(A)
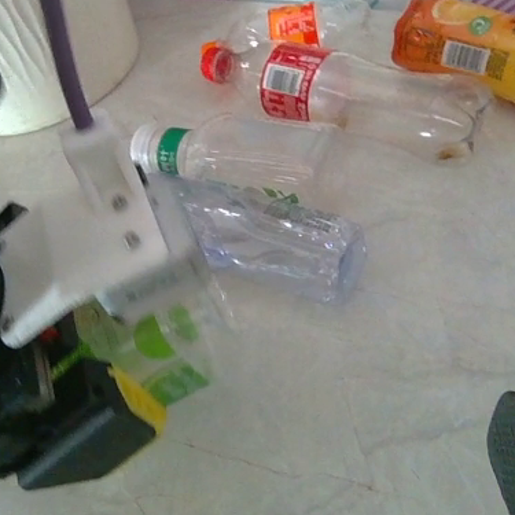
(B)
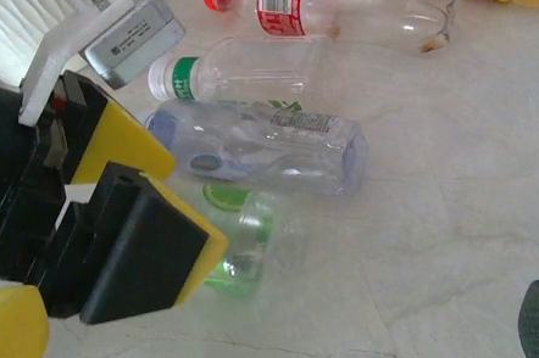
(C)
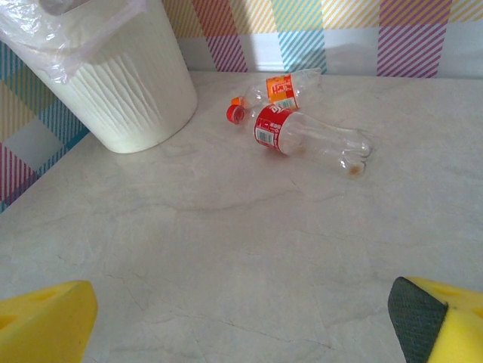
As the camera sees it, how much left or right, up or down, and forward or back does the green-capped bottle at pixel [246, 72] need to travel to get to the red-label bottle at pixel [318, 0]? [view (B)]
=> 5.7 centimetres right; 6.4 centimetres up; 3.8 centimetres forward.
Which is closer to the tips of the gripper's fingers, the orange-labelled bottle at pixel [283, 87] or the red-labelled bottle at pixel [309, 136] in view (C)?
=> The red-labelled bottle.
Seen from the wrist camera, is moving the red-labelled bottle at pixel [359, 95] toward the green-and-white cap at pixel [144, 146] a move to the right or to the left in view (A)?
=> Left.
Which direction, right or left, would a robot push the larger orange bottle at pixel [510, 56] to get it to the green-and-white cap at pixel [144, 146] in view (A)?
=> Left.
